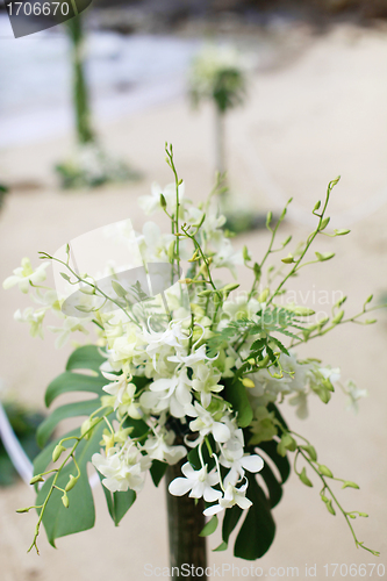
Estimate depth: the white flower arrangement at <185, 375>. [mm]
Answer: 893 mm
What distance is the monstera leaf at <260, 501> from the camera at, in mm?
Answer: 1013 mm
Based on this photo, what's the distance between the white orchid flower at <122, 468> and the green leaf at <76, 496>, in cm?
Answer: 14.1 cm
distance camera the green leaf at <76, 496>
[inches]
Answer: 39.2 in
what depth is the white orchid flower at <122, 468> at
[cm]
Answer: 89.0 cm
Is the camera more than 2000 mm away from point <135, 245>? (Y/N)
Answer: N
